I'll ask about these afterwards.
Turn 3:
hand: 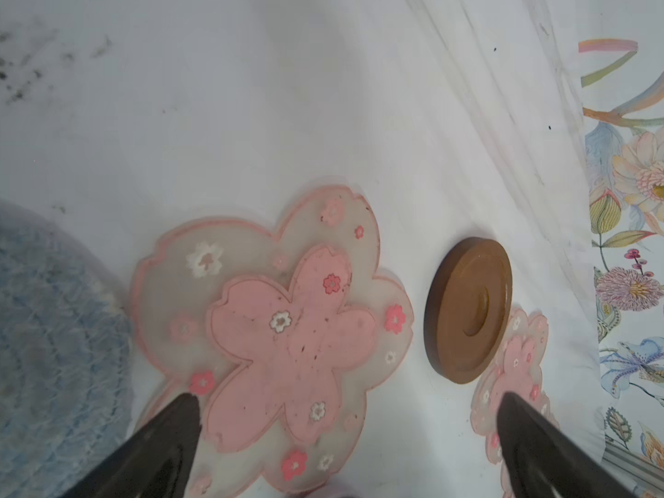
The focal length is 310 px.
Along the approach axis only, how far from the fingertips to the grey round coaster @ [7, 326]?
10 mm

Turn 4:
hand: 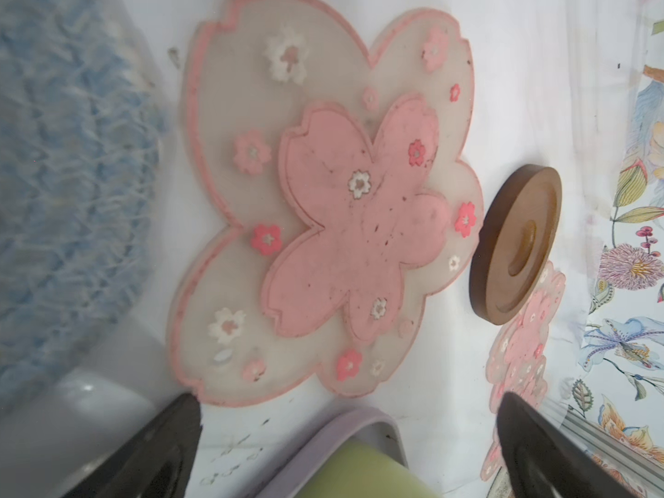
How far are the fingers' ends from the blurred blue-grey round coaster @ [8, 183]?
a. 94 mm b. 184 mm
a. 94 mm

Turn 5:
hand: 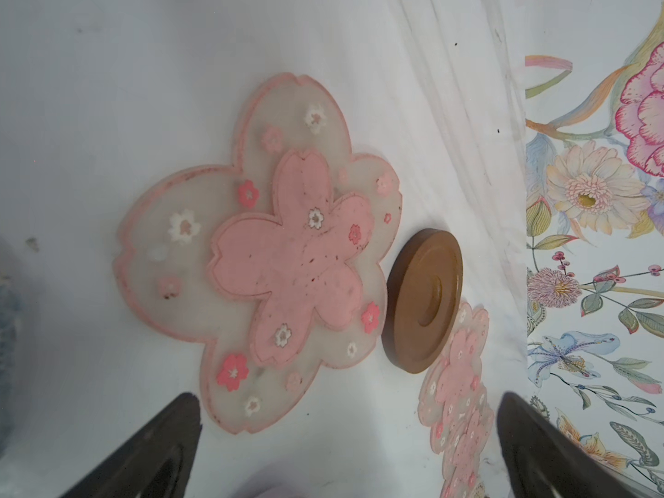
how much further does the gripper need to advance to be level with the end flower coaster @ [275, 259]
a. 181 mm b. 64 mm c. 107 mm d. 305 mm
b. 64 mm

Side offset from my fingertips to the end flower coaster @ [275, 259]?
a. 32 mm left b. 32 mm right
a. 32 mm left

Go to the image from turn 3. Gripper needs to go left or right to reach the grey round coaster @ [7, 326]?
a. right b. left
b. left

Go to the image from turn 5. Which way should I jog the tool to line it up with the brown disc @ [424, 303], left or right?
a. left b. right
b. right

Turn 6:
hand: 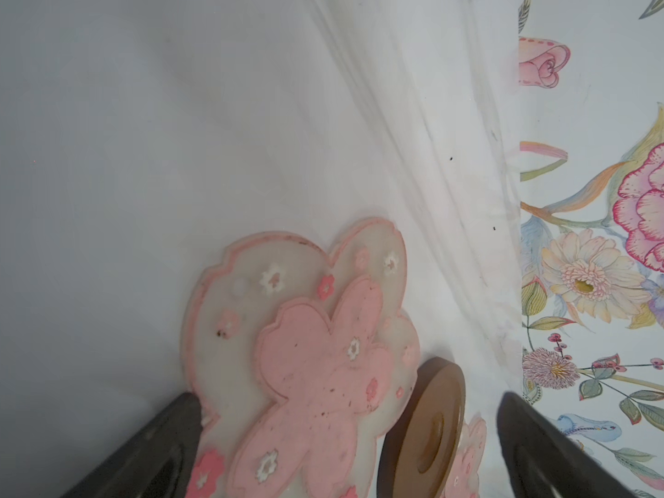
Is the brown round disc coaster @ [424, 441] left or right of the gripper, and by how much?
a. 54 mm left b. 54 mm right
b. 54 mm right

